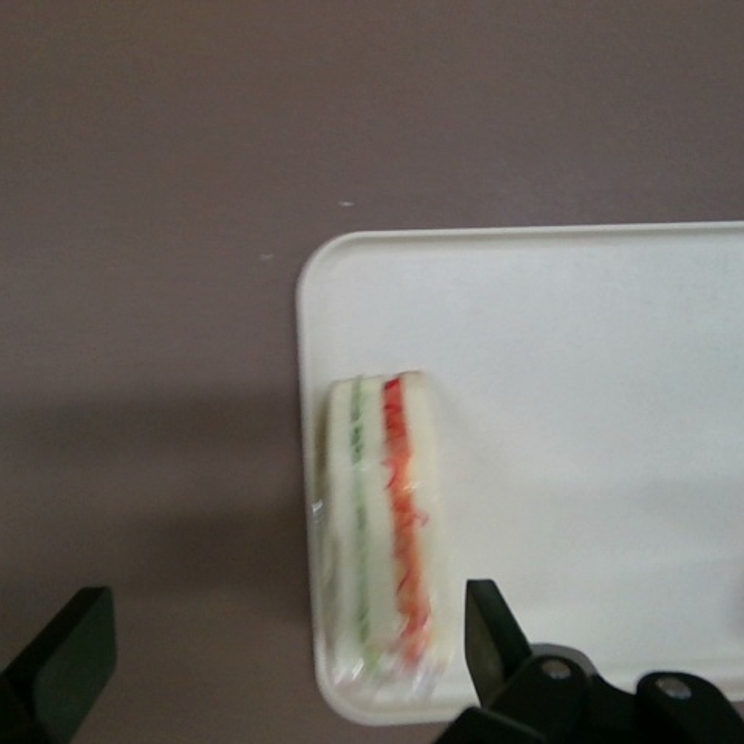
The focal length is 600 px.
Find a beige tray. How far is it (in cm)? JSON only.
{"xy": [623, 389], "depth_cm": 33.2}
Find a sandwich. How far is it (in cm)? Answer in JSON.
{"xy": [383, 529], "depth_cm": 26.6}
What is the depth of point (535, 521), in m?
0.335
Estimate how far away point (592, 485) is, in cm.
33.5
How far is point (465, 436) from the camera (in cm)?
33.0
